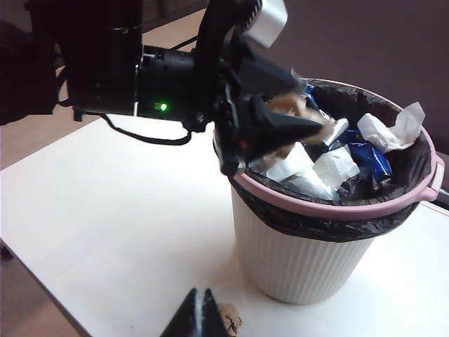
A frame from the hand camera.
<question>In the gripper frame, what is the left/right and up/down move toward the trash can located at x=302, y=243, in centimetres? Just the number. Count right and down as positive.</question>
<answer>[8.7, 17.7]</answer>
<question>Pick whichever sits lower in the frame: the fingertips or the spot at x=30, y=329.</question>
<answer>the spot at x=30, y=329</answer>
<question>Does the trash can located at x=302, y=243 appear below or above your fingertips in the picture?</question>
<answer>above</answer>
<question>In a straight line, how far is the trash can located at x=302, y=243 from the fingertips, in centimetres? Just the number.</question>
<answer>28.0</answer>
